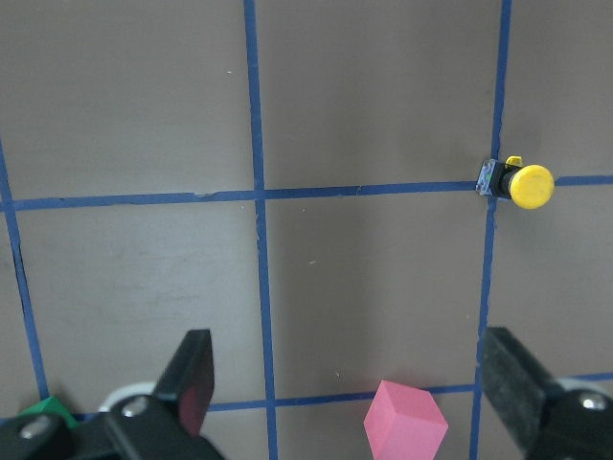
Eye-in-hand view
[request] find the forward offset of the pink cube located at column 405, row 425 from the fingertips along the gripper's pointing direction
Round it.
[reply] 25 cm.
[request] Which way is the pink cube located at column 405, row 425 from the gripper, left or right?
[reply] Right, judging by the image.
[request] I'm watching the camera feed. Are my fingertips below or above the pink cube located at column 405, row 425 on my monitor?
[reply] The fingertips appear above the pink cube located at column 405, row 425 in the 2D image.
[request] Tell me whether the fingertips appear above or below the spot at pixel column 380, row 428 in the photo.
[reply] In the photo, the fingertips are above the spot at pixel column 380, row 428.
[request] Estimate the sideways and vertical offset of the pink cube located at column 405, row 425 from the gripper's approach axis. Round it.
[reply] It's 7 cm right and 22 cm down.
